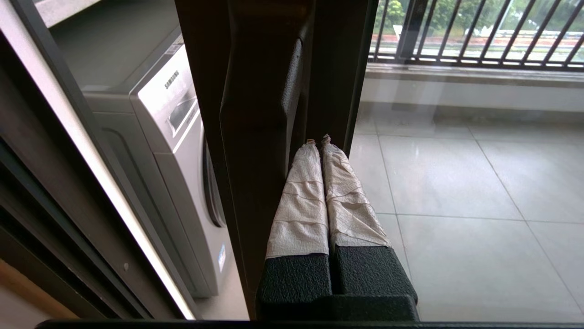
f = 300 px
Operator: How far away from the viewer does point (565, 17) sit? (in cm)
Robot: 176.3cm
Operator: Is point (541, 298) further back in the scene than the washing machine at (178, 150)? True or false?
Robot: True
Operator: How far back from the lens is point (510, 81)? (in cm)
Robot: 184.2cm
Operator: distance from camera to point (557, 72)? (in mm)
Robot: 1874mm
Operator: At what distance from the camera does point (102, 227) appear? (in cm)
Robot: 42.0cm
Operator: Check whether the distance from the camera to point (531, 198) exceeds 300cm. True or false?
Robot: False
